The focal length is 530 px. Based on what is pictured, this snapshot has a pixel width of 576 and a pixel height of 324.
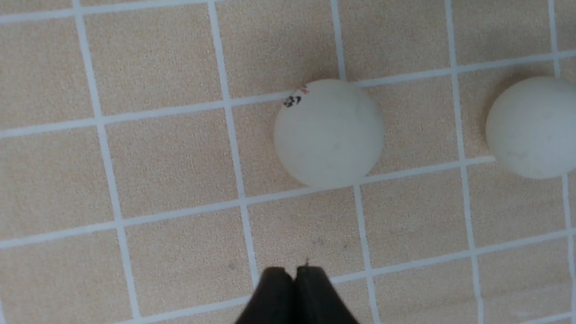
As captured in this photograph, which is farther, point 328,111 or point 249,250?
point 249,250

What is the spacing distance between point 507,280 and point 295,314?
0.556 feet

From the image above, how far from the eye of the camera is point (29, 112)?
7.47 inches

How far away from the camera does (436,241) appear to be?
226 millimetres

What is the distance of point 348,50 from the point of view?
0.695 feet

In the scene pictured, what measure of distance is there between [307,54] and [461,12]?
6.7 centimetres

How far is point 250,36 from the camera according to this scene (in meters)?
0.204

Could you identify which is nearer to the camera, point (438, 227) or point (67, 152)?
point (67, 152)

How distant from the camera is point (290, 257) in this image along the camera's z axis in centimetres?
21.3

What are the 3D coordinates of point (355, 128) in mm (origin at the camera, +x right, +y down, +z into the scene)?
(22, -11, 177)

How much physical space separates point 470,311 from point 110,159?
163 millimetres

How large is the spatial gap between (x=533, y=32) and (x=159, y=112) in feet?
0.518

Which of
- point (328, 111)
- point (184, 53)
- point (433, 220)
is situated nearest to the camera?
point (328, 111)

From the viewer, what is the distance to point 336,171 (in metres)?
0.180

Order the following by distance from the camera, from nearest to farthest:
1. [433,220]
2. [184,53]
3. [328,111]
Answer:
1. [328,111]
2. [184,53]
3. [433,220]

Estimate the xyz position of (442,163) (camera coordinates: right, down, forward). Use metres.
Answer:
(0.064, 0.001, 0.224)

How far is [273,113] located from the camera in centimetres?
20.8

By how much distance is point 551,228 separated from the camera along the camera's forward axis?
0.237 metres

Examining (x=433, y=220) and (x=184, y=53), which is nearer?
(x=184, y=53)

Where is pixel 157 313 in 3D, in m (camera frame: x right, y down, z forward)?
(-0.050, 0.059, 0.204)

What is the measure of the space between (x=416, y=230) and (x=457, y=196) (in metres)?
0.023

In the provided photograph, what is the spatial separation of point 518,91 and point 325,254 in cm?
9.8

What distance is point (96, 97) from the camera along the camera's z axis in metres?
0.194
